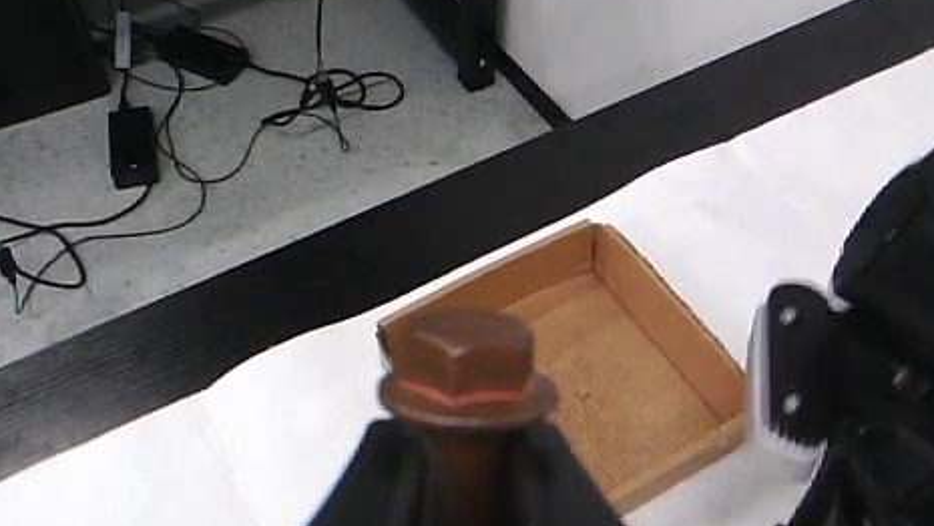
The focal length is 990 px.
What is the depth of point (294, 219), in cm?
160.1
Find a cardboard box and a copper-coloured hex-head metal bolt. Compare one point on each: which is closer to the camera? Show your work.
Cardboard box: pixel (649, 386), depth ≈ 57.2 cm
Copper-coloured hex-head metal bolt: pixel (462, 382), depth ≈ 10.4 cm
Comparison: 10.4 < 57.2
Closer: copper-coloured hex-head metal bolt
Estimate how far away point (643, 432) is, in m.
0.55
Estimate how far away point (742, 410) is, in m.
0.54
